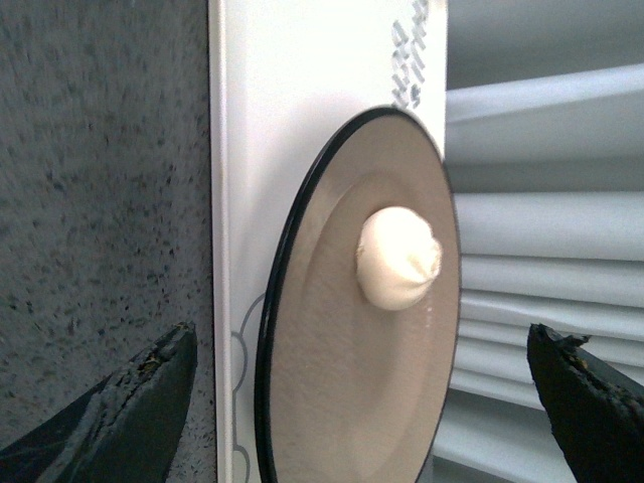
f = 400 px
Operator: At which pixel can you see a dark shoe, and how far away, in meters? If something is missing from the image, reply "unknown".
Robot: unknown
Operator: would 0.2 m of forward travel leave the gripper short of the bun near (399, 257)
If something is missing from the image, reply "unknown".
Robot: No.
